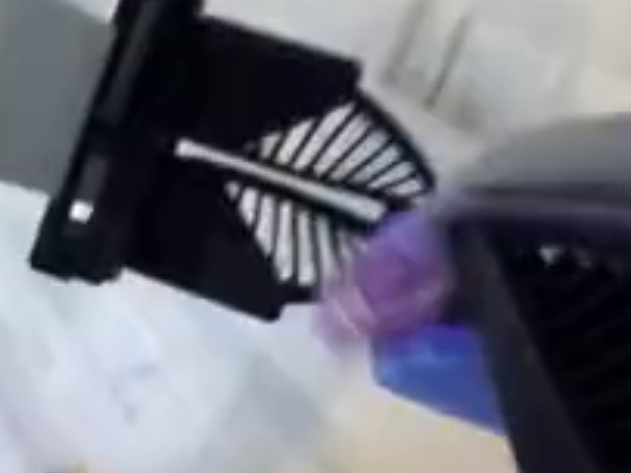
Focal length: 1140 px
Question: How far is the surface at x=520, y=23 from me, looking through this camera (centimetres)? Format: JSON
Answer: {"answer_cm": 48.1}

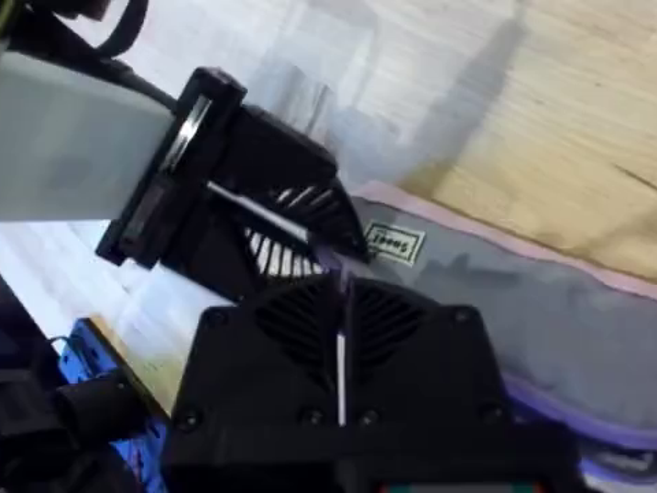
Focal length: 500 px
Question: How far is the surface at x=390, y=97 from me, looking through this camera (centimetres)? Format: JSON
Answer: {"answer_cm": 35.1}

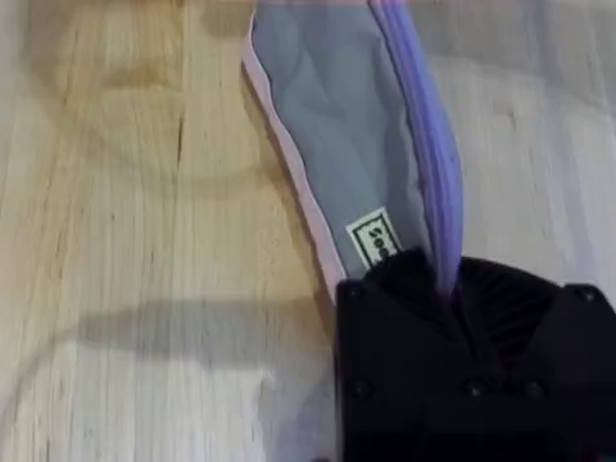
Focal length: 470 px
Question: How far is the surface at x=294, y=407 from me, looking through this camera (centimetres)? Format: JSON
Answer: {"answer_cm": 24.6}

